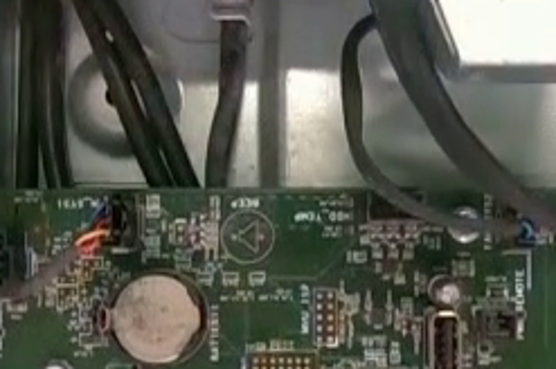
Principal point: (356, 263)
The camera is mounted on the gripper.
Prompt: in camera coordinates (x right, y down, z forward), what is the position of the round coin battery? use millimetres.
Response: (-46, 13, 202)

